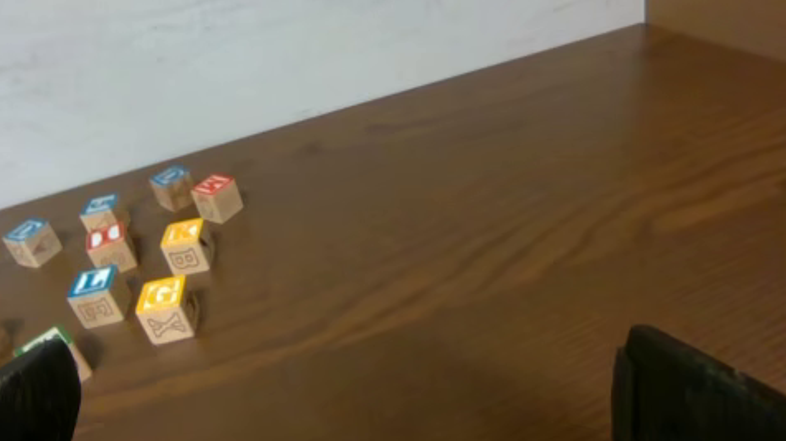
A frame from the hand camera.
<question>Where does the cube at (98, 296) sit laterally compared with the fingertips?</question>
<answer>left by 16.7 centimeters</answer>
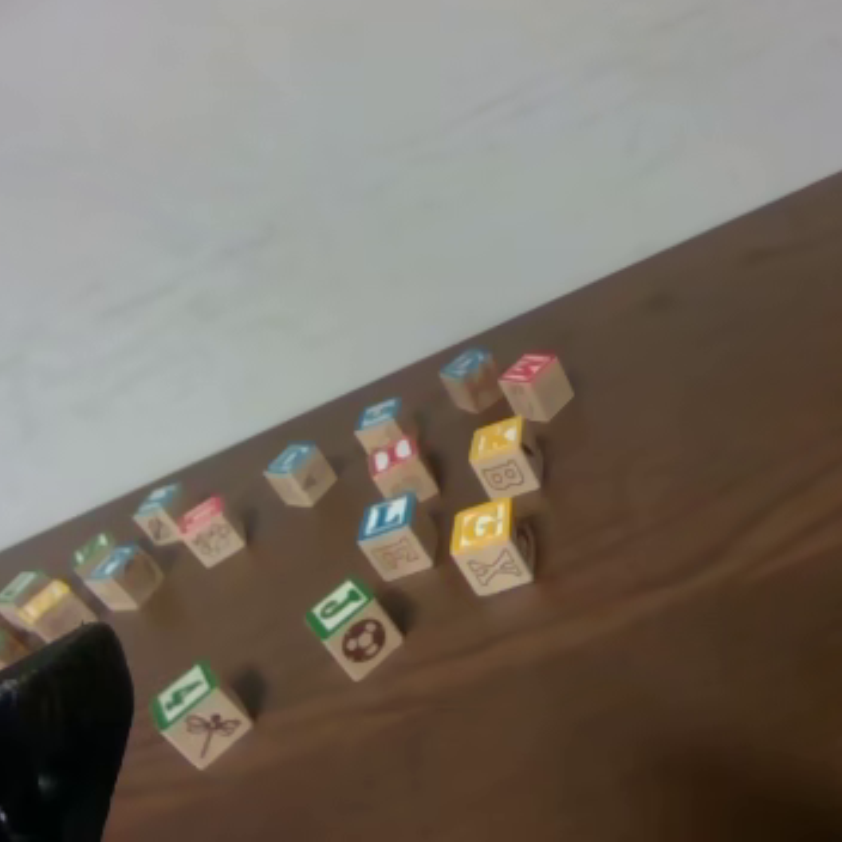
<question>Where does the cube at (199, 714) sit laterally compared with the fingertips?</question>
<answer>left by 14.1 centimeters</answer>
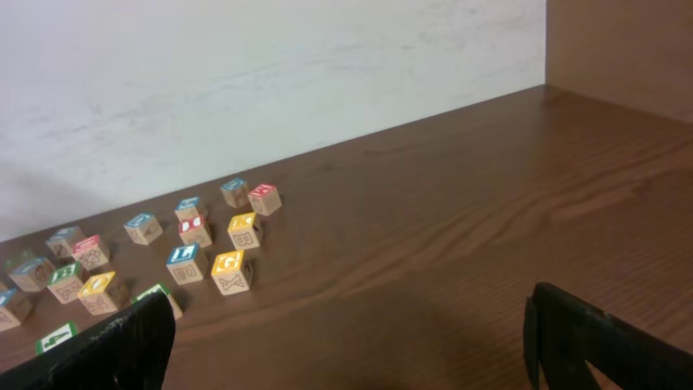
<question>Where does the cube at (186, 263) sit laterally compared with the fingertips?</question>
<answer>left by 16.7 centimeters</answer>
